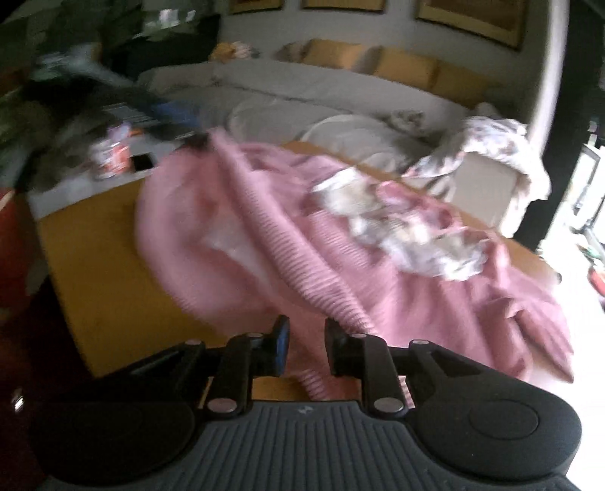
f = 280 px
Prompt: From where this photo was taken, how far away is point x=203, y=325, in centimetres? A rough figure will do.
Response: 17 centimetres

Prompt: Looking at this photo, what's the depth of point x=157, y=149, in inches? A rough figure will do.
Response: 31 inches

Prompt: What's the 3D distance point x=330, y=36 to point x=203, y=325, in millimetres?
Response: 2213 millimetres

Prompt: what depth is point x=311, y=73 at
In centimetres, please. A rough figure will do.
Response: 167 centimetres

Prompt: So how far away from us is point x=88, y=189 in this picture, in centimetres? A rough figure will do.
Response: 56 centimetres

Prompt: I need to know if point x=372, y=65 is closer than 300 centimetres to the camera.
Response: yes

